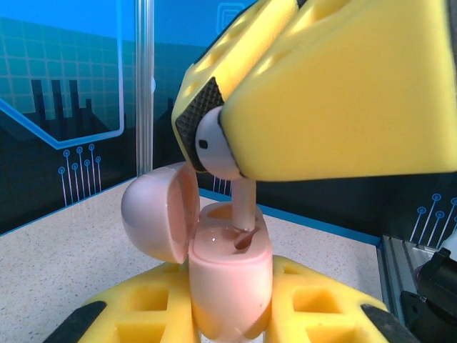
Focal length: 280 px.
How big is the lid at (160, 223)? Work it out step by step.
True size ~ 2.3 cm
Endpoints: (160, 168), (160, 259)
Size in the image = 259 - 168 = 91 px
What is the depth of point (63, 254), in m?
0.514
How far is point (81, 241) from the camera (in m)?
0.555
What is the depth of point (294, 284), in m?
0.068
